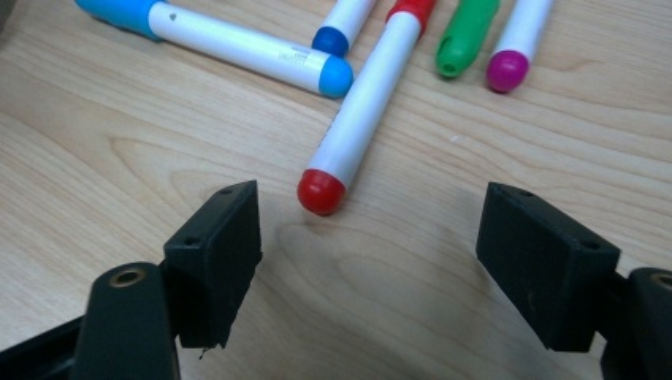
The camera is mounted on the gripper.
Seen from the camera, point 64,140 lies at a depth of 13.1 centimetres.
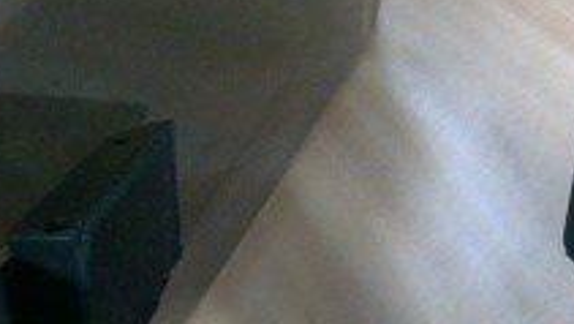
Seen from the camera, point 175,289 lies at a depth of 16.1 centimetres.
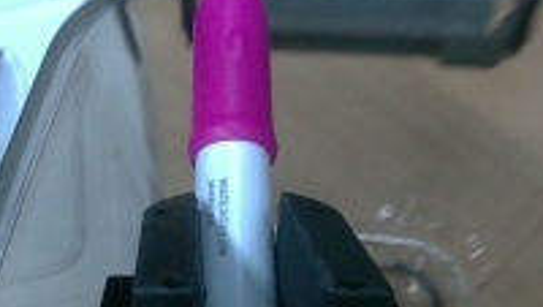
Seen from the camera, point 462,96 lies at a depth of 20.1 centimetres.
